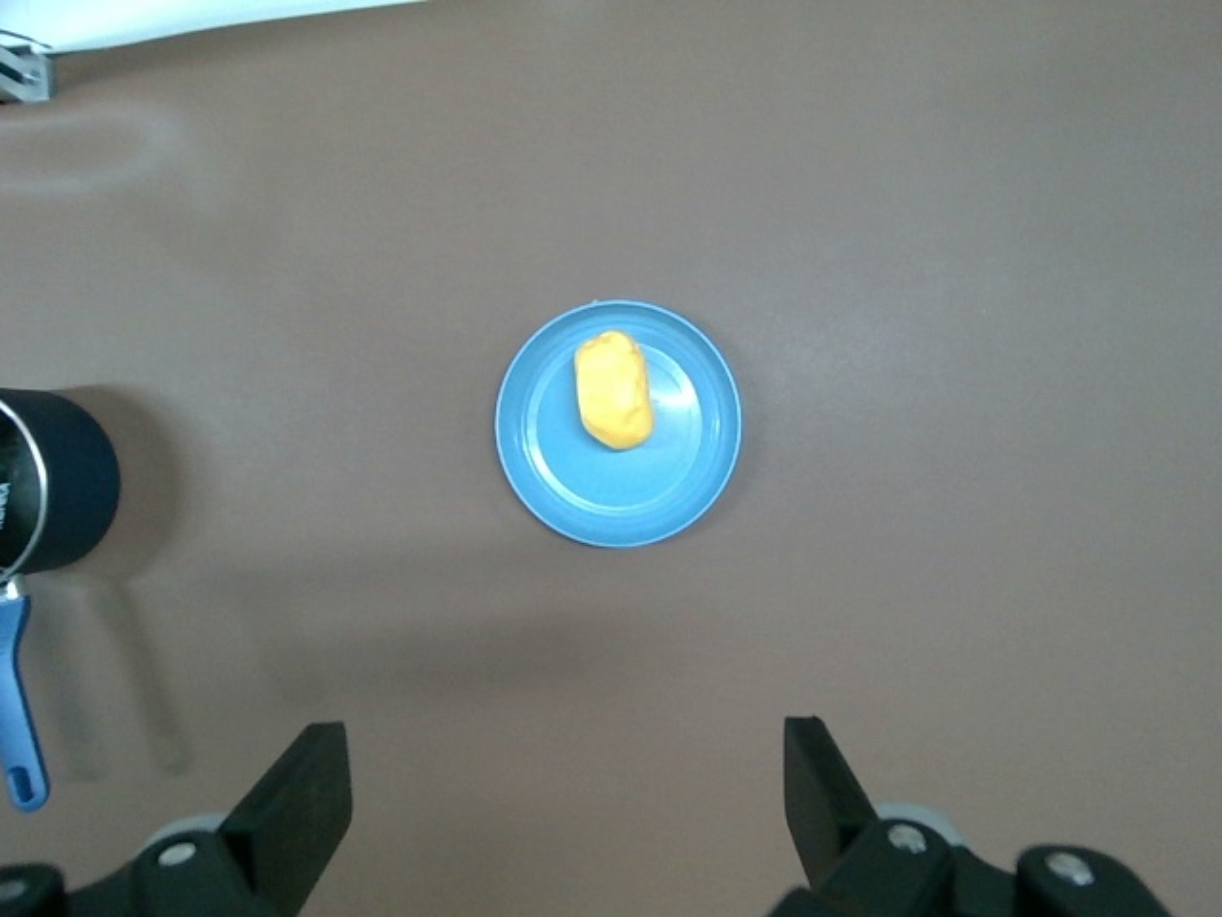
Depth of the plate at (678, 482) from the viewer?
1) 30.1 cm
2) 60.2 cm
2
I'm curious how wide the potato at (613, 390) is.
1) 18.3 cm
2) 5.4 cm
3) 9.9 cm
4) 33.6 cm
2
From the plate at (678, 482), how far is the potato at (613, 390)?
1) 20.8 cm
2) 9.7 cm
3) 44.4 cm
2
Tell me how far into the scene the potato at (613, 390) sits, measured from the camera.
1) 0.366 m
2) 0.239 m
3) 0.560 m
3
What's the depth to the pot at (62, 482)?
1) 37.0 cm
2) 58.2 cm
2
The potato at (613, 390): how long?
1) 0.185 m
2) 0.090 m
2
